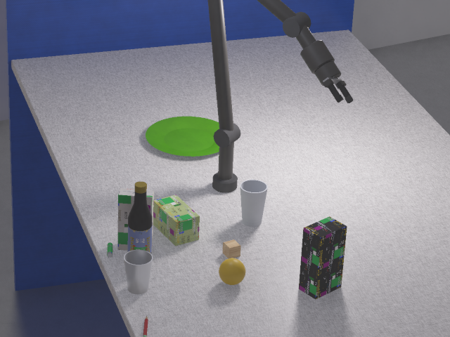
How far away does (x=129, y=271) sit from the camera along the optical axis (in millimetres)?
3557

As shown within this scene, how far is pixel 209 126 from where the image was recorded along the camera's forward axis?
4376 mm

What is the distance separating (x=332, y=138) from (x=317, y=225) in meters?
0.84

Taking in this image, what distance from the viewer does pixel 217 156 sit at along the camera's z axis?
4.24 metres

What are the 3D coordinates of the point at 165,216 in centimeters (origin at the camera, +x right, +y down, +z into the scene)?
(-15.4, 12.5, 380.5)

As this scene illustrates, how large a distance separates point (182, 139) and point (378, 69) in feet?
2.75

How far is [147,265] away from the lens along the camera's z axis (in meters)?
3.55

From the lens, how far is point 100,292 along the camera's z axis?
17.057 feet

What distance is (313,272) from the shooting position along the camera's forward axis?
3.58 metres

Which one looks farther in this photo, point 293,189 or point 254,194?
point 293,189

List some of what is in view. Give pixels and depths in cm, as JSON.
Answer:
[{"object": "plate", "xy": [184, 136], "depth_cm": 432.7}, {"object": "box", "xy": [176, 220], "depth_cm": 376.7}]

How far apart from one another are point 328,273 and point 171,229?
0.45 m

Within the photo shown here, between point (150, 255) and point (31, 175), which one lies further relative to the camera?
point (31, 175)

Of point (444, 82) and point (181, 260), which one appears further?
point (444, 82)

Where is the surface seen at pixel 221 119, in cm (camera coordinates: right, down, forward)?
(-0.9, -13.4, 396.0)

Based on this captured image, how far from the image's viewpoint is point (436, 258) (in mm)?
3793

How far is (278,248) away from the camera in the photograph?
380.3 centimetres

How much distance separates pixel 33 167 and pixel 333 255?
1679 millimetres
